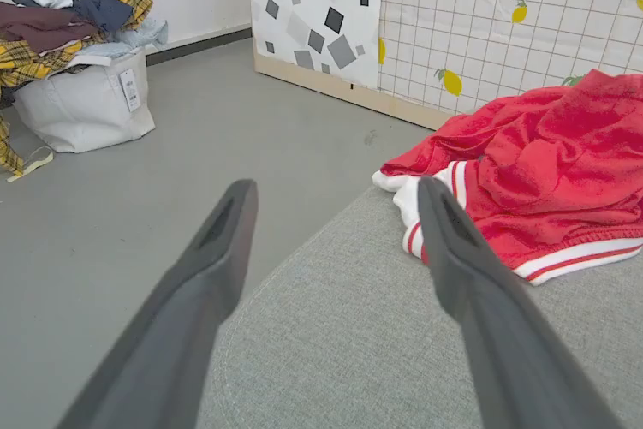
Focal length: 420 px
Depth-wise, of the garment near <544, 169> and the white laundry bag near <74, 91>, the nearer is the garment.
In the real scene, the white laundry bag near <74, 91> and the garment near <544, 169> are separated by 1150 millimeters, point to point.
